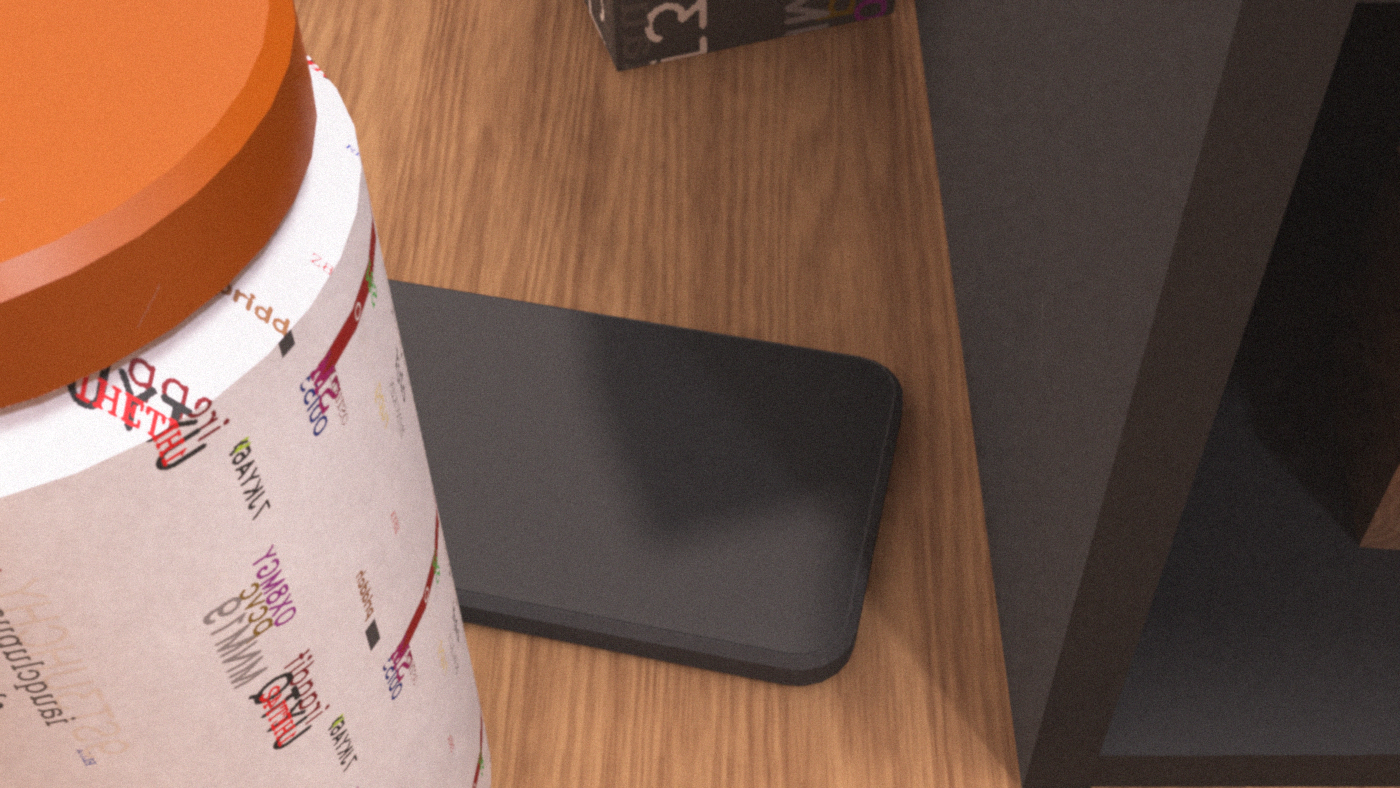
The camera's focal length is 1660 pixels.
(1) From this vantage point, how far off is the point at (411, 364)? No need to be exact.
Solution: 31 cm
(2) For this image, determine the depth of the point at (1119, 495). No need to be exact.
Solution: 20 cm
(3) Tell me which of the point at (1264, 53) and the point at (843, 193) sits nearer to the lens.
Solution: The point at (1264, 53)
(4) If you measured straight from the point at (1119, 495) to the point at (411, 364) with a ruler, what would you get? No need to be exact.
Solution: 15 cm
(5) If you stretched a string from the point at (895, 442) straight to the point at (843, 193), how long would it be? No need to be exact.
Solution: 7 cm
